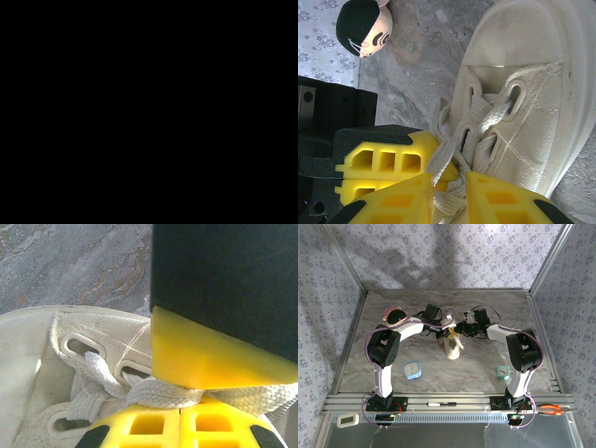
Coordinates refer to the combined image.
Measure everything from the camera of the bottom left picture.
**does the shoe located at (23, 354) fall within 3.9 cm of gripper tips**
No.

